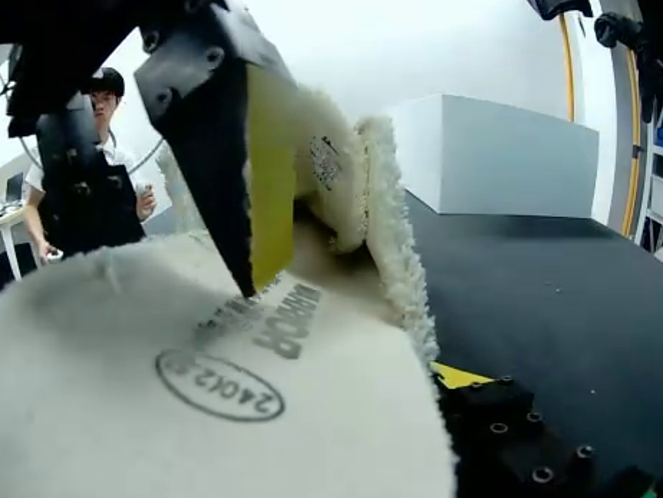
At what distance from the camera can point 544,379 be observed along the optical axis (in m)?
0.10

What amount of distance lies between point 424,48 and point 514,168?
967 millimetres

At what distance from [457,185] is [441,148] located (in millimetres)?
48

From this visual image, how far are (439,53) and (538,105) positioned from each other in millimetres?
528

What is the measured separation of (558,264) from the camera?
0.21 m

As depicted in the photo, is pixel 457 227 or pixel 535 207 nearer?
pixel 457 227

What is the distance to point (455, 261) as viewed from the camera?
0.22m

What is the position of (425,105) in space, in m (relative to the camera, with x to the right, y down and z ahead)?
(0.121, -0.182, 0.340)

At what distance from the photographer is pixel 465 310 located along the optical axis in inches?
6.33

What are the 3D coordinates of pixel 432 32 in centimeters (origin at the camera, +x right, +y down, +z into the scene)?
(42.2, -87.6, 94.0)

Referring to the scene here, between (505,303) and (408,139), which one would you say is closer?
(505,303)

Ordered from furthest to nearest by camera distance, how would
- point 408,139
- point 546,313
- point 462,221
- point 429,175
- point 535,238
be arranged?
point 408,139 > point 429,175 > point 462,221 > point 535,238 > point 546,313

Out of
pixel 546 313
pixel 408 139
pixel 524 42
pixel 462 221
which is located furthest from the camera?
pixel 524 42

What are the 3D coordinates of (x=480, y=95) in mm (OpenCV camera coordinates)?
(627, -642, 1034)

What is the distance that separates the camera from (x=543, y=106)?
3.368 feet

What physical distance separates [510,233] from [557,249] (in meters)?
0.06

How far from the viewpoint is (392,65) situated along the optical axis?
3.297ft

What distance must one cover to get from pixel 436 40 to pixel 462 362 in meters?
1.28

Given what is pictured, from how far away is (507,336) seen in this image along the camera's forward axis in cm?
13.5

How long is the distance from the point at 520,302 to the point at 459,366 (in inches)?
3.09

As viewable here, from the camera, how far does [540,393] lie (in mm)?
96

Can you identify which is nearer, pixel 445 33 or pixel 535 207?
pixel 535 207

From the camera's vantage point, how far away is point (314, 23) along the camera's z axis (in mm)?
941
